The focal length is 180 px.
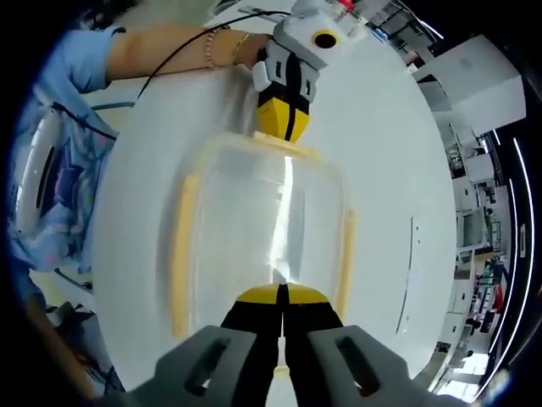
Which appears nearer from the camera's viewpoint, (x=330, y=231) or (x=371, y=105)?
(x=330, y=231)

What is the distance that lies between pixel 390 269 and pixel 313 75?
358 millimetres

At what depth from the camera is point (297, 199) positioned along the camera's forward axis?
0.23 metres

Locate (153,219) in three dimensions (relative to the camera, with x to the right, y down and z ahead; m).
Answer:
(-0.139, 0.014, 0.160)

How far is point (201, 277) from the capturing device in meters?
0.17

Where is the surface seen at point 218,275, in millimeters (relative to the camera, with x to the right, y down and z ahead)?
(-66, 74, 174)

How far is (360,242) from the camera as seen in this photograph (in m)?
0.27

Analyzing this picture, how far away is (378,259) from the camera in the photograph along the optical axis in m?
0.28

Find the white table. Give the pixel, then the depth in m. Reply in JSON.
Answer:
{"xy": [135, 212], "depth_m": 0.152}

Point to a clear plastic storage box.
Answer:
[271, 220]

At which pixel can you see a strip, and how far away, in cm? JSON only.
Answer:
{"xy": [406, 282], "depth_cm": 31.5}

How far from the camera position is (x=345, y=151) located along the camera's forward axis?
0.28 metres

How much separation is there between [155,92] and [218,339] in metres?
0.29

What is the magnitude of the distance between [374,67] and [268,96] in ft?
2.17

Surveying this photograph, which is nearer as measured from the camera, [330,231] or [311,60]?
[311,60]

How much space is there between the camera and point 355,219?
26.3 cm

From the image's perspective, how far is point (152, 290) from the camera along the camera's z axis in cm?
14.5

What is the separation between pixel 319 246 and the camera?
0.23 metres

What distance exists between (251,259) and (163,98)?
247 mm

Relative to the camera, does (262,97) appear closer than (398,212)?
Yes
